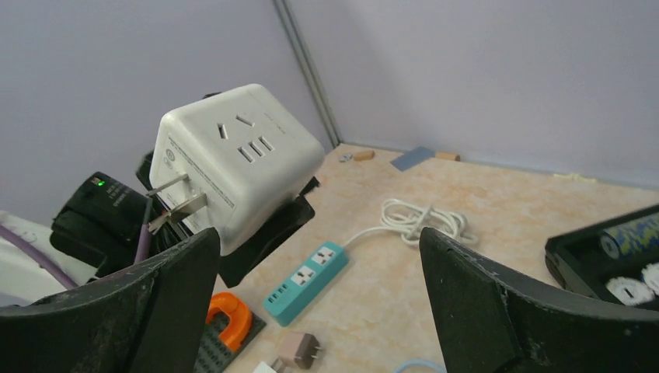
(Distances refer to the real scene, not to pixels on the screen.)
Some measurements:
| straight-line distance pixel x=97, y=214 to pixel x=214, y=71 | 60.9 centimeters |
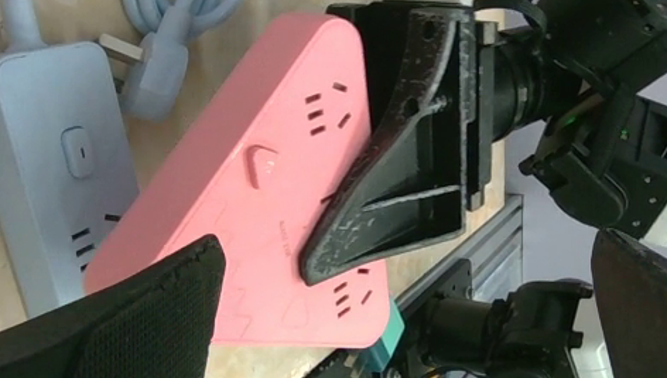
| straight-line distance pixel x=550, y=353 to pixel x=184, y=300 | 40.7 centimeters |
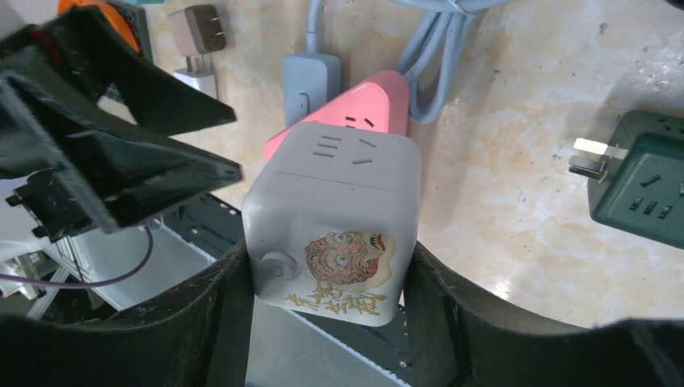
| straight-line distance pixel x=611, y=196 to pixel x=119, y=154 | 27.0 centimeters |
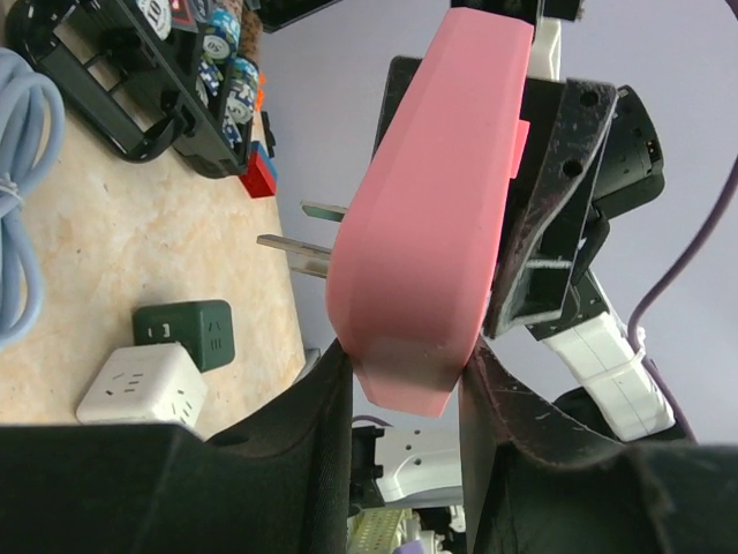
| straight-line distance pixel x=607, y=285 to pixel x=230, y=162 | 60.3 centimeters |
